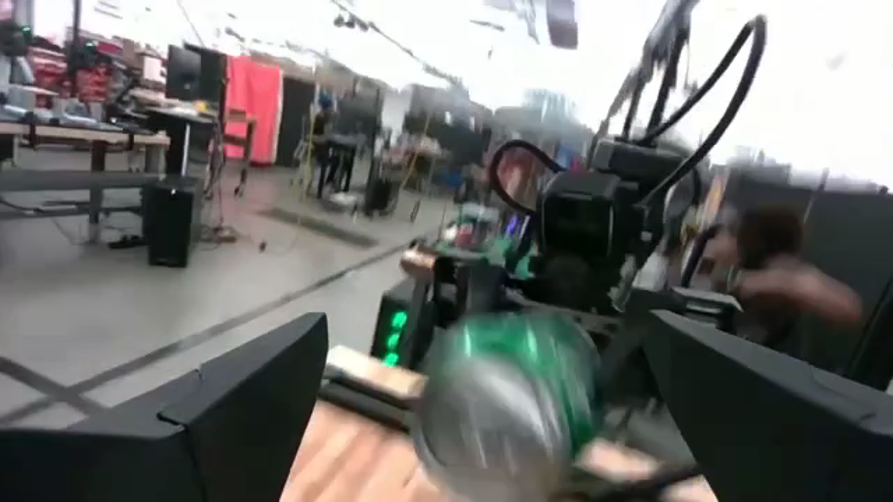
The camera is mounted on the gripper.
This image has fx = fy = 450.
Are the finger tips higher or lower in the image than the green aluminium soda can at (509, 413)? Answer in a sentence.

The finger tips are higher in the image.

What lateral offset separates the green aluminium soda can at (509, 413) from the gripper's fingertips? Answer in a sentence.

Lining my fingers up with the green aluminium soda can at (509, 413) takes a sideways move of 0.013 meters to the right.

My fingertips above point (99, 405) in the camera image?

Yes.

